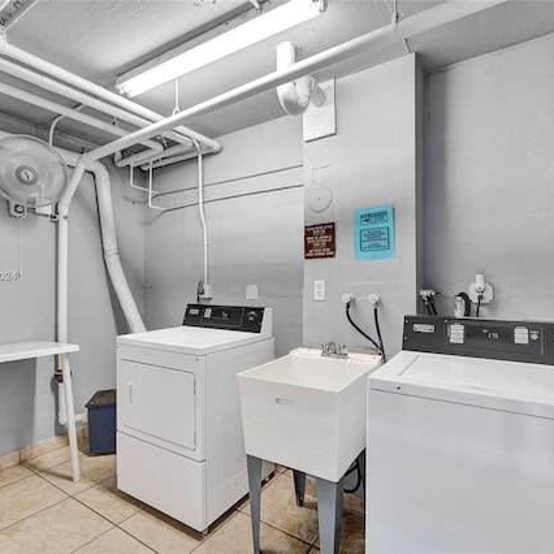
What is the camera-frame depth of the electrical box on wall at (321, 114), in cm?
216.0
